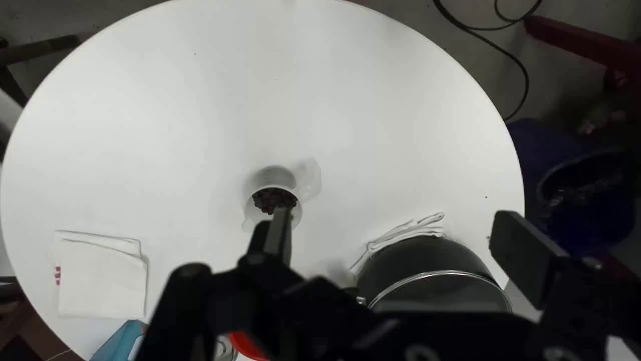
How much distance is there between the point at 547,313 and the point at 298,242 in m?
0.562

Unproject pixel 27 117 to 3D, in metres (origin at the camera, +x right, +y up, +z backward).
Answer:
(-0.423, 0.092, -0.530)

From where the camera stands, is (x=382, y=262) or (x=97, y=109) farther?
(x=382, y=262)

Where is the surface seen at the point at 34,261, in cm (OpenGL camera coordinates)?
(-49.3, -13.8, -63.2)

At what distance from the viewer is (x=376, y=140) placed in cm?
56.6

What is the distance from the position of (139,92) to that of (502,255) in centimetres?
51.8

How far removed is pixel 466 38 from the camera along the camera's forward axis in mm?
1458

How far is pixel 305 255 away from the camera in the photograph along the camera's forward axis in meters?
0.650

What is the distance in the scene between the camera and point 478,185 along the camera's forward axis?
60.8 cm

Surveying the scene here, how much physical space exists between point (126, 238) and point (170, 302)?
60.0cm

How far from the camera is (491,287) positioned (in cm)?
55.3

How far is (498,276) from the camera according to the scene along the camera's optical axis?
69.8cm

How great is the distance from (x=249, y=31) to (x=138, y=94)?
0.181 m

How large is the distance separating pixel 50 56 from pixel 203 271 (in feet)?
5.211

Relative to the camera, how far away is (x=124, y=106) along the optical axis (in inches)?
20.75

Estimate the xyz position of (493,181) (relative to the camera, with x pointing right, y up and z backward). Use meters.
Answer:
(0.284, 0.000, -0.606)

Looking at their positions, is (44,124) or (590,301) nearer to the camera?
(590,301)

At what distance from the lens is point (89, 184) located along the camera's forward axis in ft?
1.889

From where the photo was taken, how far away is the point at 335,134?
0.559 meters

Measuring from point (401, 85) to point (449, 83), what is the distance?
0.231 feet

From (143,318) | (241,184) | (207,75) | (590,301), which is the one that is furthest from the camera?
(143,318)

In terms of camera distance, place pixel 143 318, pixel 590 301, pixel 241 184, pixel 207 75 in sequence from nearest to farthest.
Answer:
1. pixel 590 301
2. pixel 207 75
3. pixel 241 184
4. pixel 143 318
